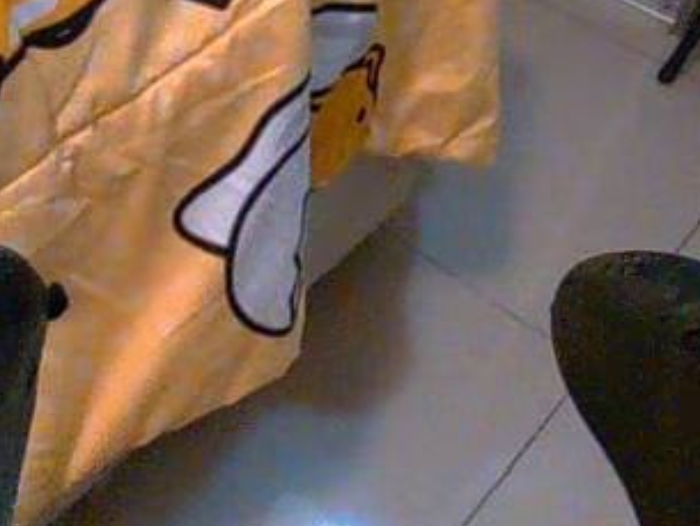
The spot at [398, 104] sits 69.2 cm from the camera.
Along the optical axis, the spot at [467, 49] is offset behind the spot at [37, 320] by 58.8 cm.
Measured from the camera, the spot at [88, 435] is 54.5 cm away.
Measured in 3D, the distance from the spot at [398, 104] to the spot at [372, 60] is 5.3 cm.
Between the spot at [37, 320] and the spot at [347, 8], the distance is 51.4 cm.
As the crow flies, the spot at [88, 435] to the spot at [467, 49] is 37.9 cm.
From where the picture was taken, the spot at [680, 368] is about 8.6 cm away.
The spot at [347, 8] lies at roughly 58.6 cm from the camera.
